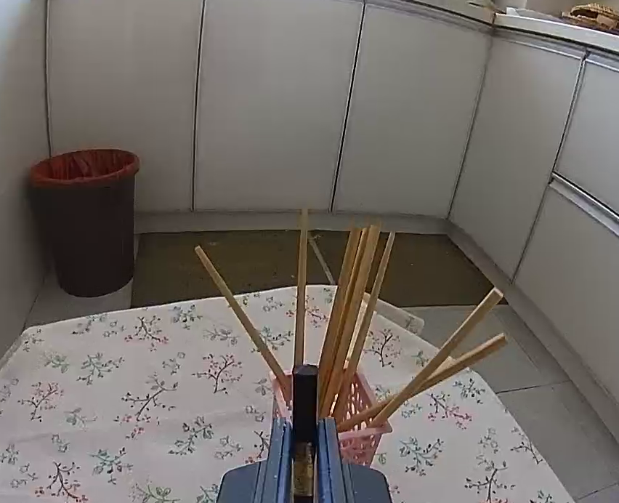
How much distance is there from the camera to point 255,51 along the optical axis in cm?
105.6

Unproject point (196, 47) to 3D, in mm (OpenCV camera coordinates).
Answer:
(-274, -516, 1014)

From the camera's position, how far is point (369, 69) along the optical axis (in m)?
1.14

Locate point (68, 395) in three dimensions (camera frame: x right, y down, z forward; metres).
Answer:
(-0.256, 0.143, 0.408)

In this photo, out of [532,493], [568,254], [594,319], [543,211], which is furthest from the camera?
[543,211]

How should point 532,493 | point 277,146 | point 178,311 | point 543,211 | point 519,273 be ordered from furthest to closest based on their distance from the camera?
point 277,146 > point 519,273 > point 543,211 > point 178,311 > point 532,493

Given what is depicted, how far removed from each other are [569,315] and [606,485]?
401mm

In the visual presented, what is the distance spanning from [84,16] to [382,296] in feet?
3.43

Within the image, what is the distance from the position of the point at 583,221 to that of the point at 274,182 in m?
0.81

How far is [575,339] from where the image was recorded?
0.89m

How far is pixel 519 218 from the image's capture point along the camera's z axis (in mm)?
1096

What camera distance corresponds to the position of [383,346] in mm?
542

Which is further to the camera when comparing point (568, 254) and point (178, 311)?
point (568, 254)

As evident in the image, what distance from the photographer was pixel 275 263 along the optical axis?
1.20 meters

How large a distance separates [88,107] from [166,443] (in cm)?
94.9

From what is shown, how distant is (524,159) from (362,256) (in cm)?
92.2

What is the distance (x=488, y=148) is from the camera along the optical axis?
1217mm

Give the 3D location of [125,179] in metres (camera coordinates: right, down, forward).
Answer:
(-0.393, -0.164, 0.906)

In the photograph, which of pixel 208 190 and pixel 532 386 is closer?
pixel 532 386

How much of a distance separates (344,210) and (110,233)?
0.69 metres

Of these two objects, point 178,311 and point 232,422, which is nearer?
point 232,422

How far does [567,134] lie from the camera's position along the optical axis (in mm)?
907

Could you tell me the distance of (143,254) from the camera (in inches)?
45.80
